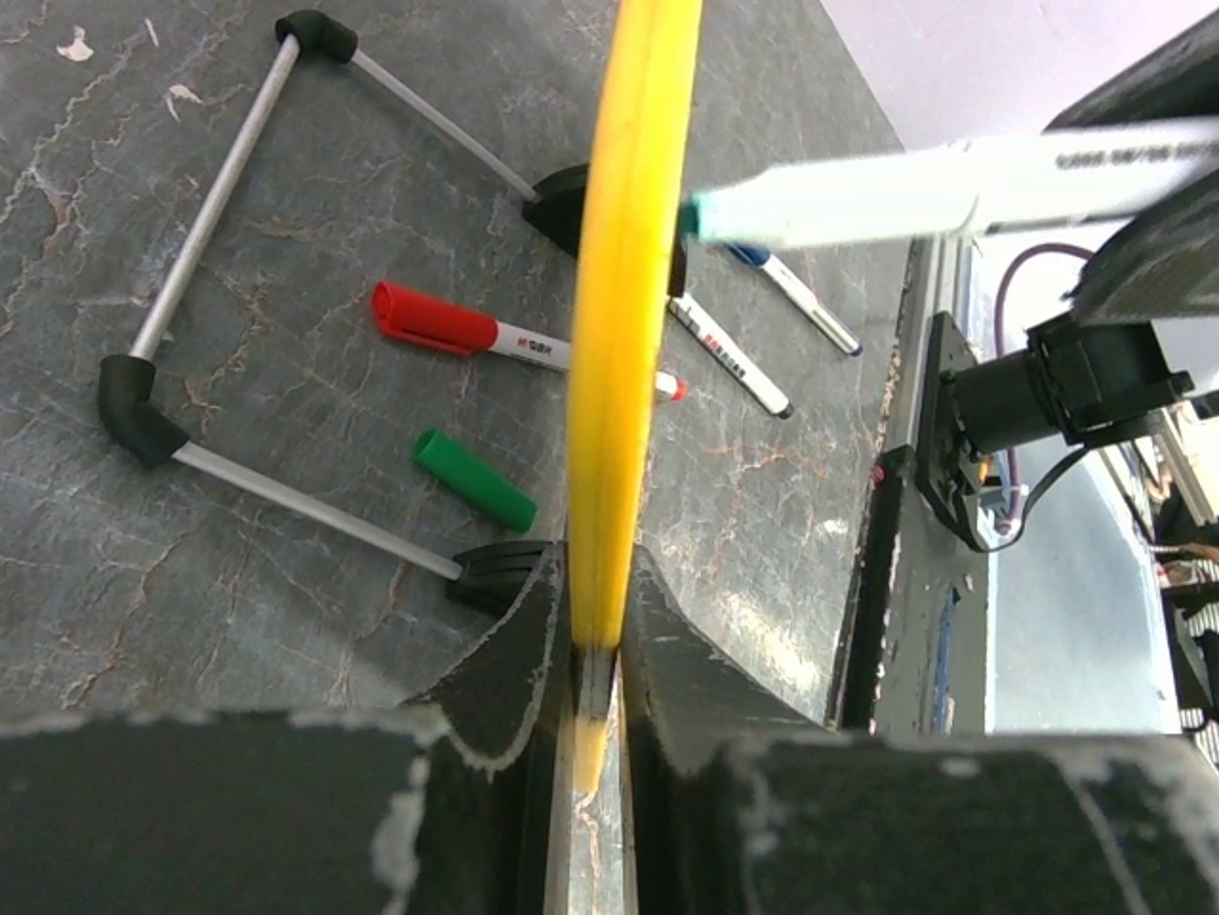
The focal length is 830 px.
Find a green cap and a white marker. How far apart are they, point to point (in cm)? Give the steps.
Green cap: at (442, 456), depth ~ 24.0 cm
White marker: at (705, 328), depth ~ 37.4 cm
Difference in the image plane ~ 10.9 cm
Depth difference = 37.4 - 24.0 = 13.4 cm
Straight-line distance = sqrt(difference in the image plane**2 + depth difference**2) = sqrt(10.9**2 + 13.4**2) = 17.3 cm
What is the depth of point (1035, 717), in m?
0.553
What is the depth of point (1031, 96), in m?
0.711
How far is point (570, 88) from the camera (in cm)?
35.8
